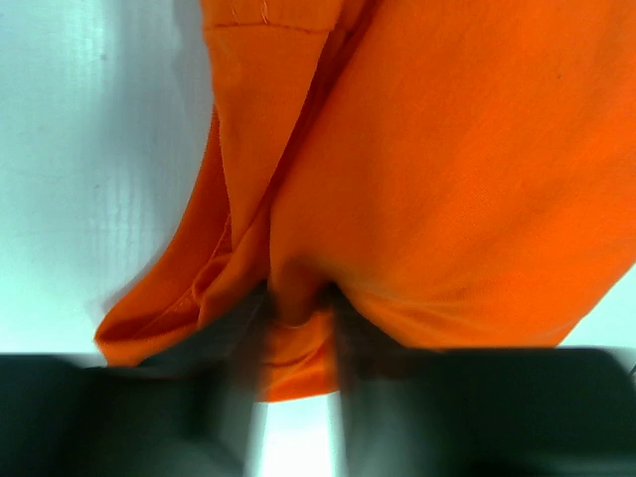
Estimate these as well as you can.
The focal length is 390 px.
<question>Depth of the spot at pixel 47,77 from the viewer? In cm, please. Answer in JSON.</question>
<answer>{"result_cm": 10.8}</answer>
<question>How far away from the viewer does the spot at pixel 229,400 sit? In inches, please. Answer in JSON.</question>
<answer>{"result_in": 3.6}</answer>
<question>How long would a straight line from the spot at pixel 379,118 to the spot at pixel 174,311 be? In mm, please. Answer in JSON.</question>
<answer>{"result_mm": 107}</answer>
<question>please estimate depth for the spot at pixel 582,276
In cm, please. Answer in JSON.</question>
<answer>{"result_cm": 14.7}</answer>
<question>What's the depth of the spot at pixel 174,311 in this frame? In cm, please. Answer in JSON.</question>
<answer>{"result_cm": 15.4}</answer>
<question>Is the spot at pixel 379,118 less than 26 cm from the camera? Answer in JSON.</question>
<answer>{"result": true}</answer>
